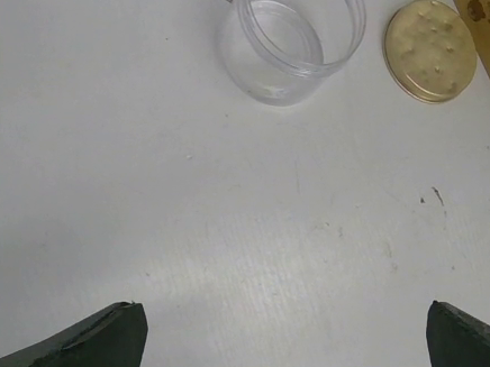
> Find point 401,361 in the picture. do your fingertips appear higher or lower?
higher
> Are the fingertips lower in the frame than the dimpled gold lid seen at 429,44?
yes
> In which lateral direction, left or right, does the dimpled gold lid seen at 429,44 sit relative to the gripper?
right
